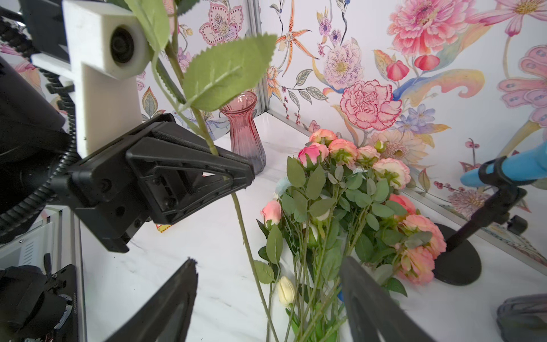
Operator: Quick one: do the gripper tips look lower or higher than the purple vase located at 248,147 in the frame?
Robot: In the frame, the gripper tips appear lower than the purple vase located at 248,147.
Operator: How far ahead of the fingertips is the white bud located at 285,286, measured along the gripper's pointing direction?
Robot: Something like 158 mm.
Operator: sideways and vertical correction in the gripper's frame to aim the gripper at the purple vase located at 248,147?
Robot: Shift 57 mm to the left and 109 mm down.
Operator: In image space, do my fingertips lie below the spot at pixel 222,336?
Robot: No.
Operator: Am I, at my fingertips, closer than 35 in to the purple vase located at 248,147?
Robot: yes
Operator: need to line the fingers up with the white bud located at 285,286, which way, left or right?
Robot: Right, that's it.
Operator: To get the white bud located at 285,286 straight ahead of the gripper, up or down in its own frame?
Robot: To aim directly at the white bud located at 285,286, the end effector must shift, in its own frame, down.
